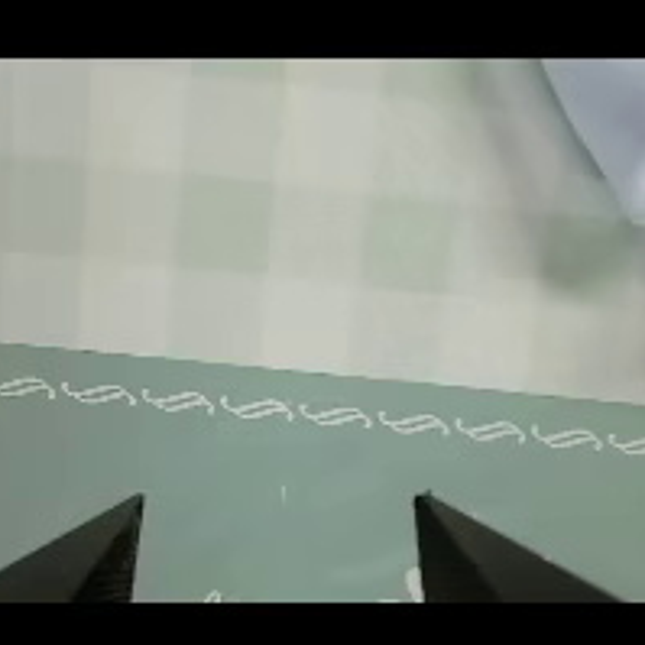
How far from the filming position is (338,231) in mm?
331

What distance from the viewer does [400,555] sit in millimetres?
356

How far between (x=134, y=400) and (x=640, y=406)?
0.234 meters

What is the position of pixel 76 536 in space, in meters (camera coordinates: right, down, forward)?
(-0.054, 0.047, 0.157)

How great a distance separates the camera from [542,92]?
332 millimetres

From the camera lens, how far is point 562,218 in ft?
1.114

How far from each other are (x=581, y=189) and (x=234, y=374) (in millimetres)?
173

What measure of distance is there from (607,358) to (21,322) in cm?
26.6

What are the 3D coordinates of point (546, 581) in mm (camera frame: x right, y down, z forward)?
(42, 49, 141)

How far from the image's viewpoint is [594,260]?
34.4cm

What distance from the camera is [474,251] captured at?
0.338m

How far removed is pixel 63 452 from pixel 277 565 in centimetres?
11.5

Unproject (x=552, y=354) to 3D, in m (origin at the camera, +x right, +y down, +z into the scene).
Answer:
(0.105, 0.015, 0.348)

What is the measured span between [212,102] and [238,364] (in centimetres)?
11.4

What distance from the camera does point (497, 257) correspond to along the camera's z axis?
0.339m

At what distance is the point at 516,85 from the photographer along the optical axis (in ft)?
1.085

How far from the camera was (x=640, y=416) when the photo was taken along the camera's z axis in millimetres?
357

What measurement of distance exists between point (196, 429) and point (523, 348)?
15.5cm
